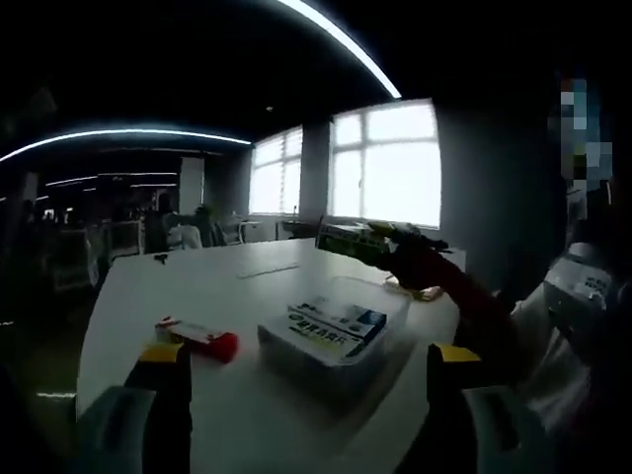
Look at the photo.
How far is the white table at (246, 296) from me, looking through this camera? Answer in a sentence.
The estimated depth of the white table at (246, 296) from the camera is 48.0 cm.

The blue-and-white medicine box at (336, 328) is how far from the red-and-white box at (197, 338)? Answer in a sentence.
From the red-and-white box at (197, 338) to the blue-and-white medicine box at (336, 328) it is 19.6 cm.

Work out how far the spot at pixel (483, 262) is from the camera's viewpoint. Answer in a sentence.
The distance from the camera to the spot at pixel (483, 262) is 176.0 cm.

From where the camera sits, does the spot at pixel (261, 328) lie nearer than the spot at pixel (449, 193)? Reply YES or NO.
YES

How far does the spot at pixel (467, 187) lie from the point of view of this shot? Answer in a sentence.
The distance from the camera to the spot at pixel (467, 187) comes out to 180.6 cm.

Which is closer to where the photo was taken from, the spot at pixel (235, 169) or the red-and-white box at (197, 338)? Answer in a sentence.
Weighing the spot at pixel (235, 169) against the red-and-white box at (197, 338) for camera distance, the nearer is the red-and-white box at (197, 338).

